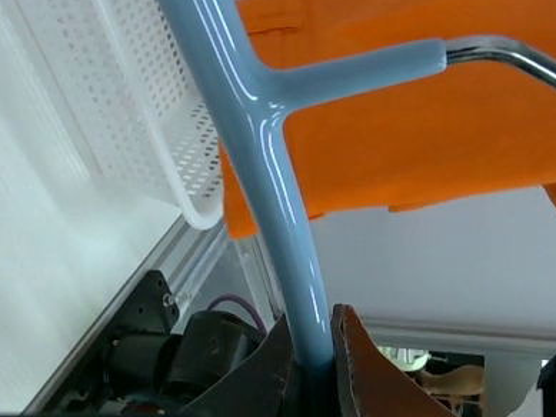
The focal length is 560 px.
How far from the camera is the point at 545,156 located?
276 mm

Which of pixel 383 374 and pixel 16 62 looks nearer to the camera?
pixel 383 374

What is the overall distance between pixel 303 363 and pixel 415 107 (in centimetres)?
21.7

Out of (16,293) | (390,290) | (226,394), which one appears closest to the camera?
(226,394)

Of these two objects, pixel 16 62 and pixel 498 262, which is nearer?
pixel 16 62

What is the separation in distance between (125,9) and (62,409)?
1.186 feet

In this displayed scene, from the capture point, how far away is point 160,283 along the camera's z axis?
0.58 meters

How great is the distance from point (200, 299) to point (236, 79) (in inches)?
24.07

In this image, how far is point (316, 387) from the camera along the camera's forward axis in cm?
10.1

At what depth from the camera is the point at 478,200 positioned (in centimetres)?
65.3

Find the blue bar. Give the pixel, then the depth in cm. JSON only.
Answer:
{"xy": [267, 176], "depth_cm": 8.4}

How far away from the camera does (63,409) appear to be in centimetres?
45.5

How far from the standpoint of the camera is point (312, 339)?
0.319ft

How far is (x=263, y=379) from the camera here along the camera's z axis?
92mm

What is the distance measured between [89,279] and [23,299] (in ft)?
0.24

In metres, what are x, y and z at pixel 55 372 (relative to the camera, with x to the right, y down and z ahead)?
(-0.183, 0.135, 0.461)

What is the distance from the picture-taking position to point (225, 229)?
71.3 centimetres

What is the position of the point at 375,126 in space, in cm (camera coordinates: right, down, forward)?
(5.1, -4.3, 29.4)
